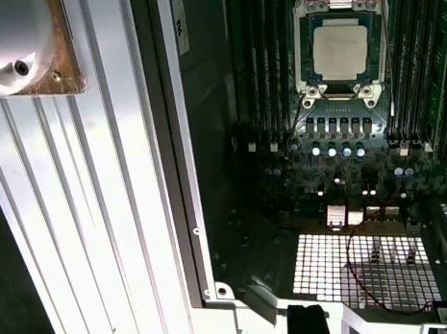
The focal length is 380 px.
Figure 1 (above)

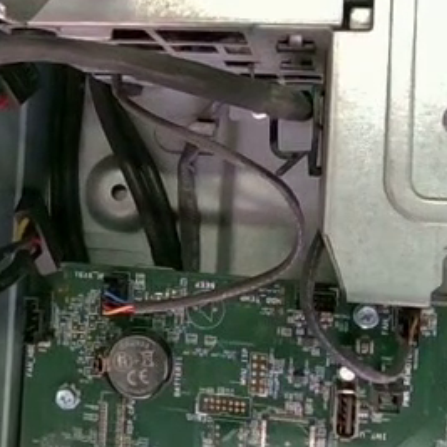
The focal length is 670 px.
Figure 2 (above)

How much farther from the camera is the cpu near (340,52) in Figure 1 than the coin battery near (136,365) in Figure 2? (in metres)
0.098 m.
